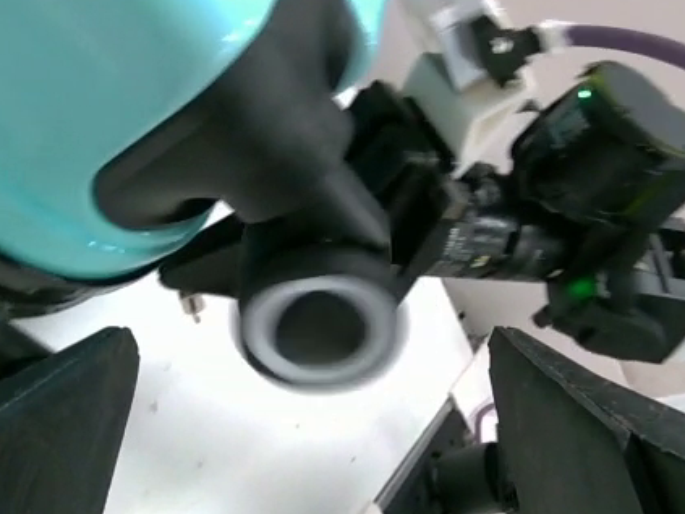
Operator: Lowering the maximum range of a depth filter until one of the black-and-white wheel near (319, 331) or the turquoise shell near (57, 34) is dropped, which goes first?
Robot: the black-and-white wheel
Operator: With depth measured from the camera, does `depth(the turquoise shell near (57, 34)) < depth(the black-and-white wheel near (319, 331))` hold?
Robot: yes
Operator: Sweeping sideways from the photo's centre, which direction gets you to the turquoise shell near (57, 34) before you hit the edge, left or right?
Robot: left
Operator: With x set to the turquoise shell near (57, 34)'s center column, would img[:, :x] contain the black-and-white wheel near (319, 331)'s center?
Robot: no
